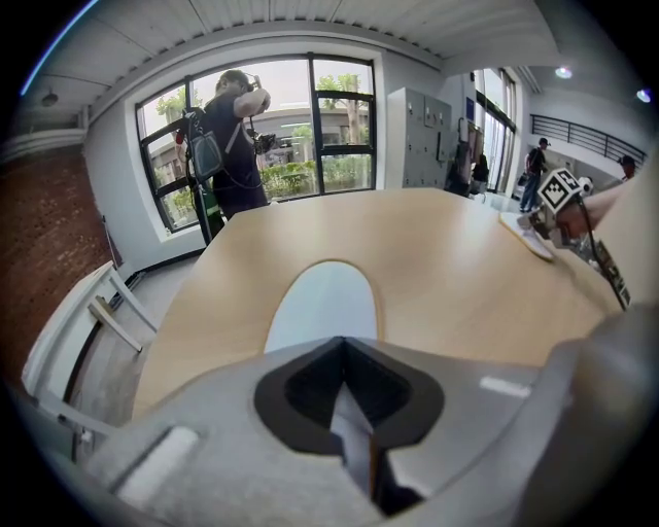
1. Please determine whether the point at (x=315, y=136) is closer to the camera than the point at (x=288, y=194).
Yep.
2. Please determine whether the point at (x=338, y=145) is closer to the camera than the point at (x=392, y=310).
Nope.
3. Please determine whether the point at (x=214, y=310) is closer to the camera than the point at (x=201, y=288).
Yep.
4. What's the z-distance of the point at (x=369, y=120) from the camera? No need to be exact. Use a full sentence.
The point at (x=369, y=120) has a depth from the camera of 1.7 m.
